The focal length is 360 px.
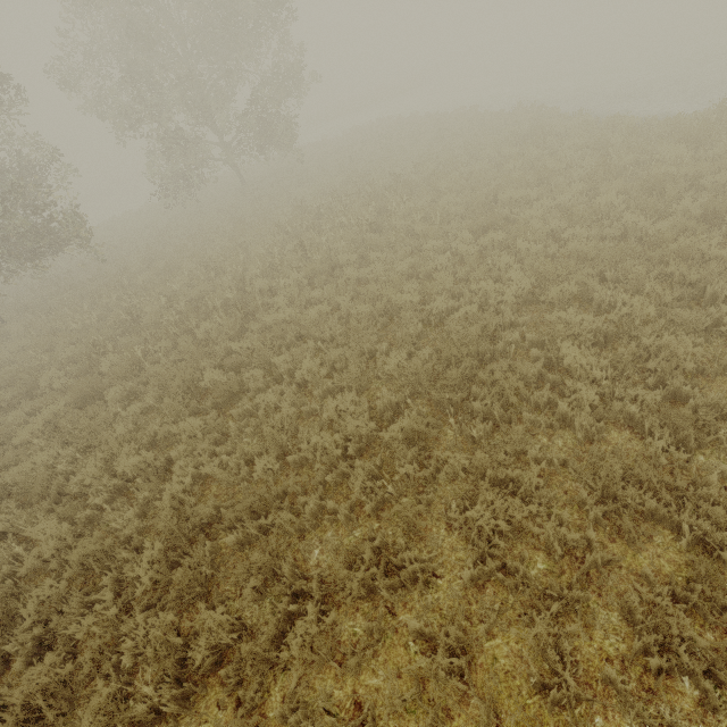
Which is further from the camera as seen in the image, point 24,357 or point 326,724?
point 24,357

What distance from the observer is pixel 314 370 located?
670cm

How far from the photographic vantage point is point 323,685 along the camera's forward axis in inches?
138

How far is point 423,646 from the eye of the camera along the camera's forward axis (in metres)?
3.51

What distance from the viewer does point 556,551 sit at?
149 inches

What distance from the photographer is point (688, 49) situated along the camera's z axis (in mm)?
20203

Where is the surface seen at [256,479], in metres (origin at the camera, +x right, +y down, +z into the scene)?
(-1.64, 1.78, 5.57)

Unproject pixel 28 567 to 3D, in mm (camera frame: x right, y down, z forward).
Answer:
(-4677, 2851, 5082)

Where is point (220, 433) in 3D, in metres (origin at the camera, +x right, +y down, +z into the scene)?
(-2.50, 1.23, 6.39)

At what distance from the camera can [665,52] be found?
21312 mm

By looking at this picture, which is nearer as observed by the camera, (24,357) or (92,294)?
(24,357)

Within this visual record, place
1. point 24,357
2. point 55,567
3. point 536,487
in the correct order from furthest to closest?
point 24,357 → point 55,567 → point 536,487

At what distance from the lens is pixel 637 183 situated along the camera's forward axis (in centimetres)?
881

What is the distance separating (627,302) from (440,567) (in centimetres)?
519

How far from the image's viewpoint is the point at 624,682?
116 inches

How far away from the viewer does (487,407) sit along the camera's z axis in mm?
5078

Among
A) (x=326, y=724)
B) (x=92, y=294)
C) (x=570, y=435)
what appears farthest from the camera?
(x=92, y=294)

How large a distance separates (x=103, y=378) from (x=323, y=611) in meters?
8.35

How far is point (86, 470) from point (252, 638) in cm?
454

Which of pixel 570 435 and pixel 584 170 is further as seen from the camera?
pixel 584 170
